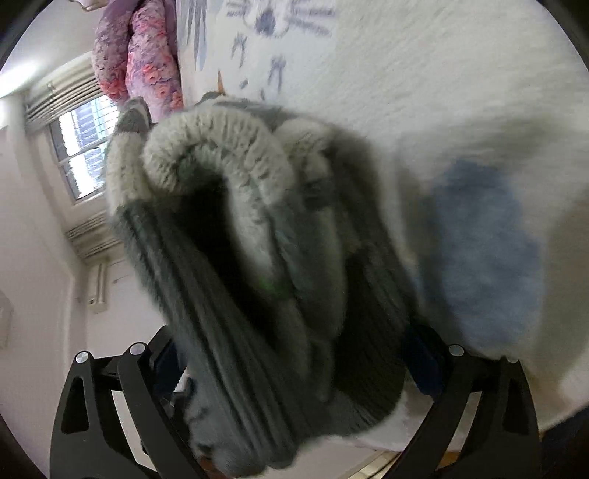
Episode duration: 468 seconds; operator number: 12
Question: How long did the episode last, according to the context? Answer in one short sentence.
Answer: The episode lasted 468 seconds.

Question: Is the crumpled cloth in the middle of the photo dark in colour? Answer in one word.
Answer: Yes

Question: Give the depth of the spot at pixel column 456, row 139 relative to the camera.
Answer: 48 mm

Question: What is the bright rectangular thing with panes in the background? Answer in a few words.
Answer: A window

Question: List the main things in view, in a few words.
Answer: Grey cloth, patterned bedding, pink floral fabric, window, black gripper fingers

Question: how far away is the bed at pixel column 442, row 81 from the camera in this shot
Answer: 41 mm

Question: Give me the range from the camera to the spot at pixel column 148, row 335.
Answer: 2096 mm

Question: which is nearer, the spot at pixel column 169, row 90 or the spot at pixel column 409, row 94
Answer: the spot at pixel column 409, row 94

